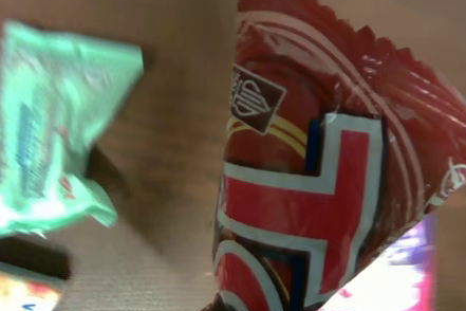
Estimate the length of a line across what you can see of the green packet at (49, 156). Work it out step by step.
Real size ≈ 11.9 cm
Edges: (34, 233), (75, 34)
Apparent size = √((75 − 34)² + (233 − 34)²) = 203 px
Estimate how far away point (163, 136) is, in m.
0.244
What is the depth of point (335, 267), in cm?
6.2
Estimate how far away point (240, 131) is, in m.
0.065
